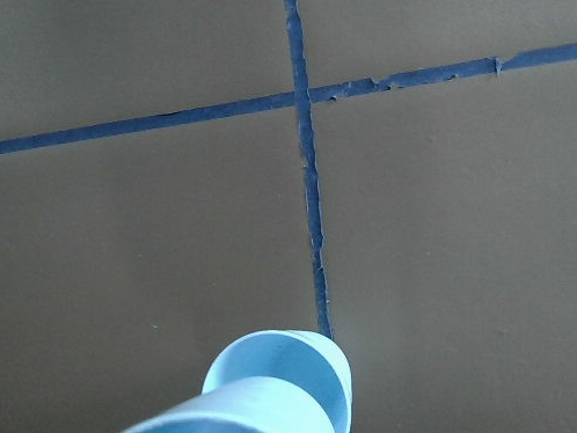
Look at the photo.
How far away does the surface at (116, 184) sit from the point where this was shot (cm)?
About 39.0 cm.
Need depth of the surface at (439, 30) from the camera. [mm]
About 345 mm.
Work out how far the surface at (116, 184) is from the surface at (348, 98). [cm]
About 17.6 cm.
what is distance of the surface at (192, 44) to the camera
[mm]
About 385 mm.
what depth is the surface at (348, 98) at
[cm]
About 35.5 cm.
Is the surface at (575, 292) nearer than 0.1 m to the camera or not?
No.
